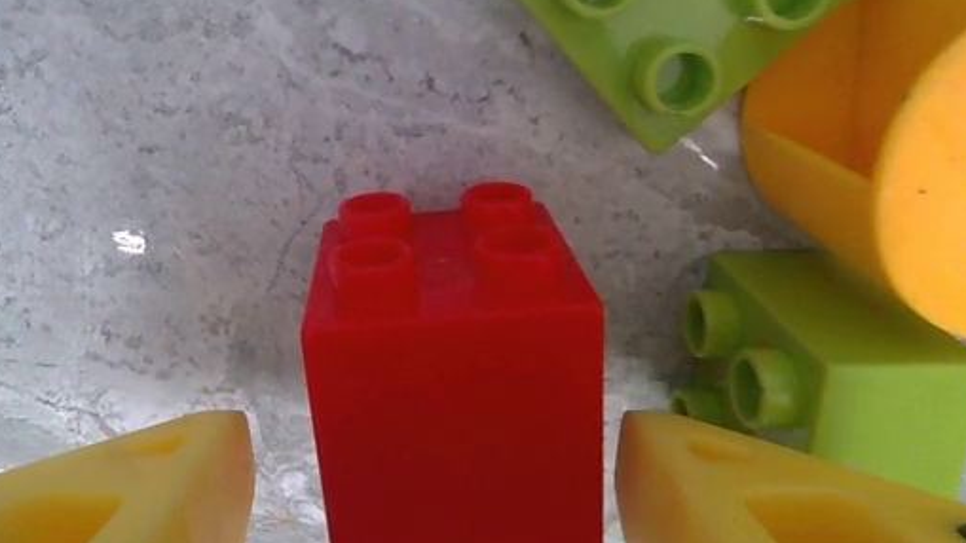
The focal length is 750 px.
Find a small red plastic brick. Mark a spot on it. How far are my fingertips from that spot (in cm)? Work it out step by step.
Where the fingertips would meet: pixel (433, 452), depth ≈ 9.3 cm
Small red plastic brick: pixel (454, 333), depth ≈ 7.6 cm
Ahead = object depth − fingertip depth = 7.6 − 9.3 = -1.7 cm
Right of the fingertips ≈ 0.2 cm
Down from the fingertips ≈ -1.9 cm
Total distance = √(ahead² + right² + down²) = √((-1.7)² + 0.2² + (-1.9)²) = 2.6 cm
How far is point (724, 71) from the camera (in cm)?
9.2
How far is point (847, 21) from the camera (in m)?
0.09
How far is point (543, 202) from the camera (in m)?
0.11
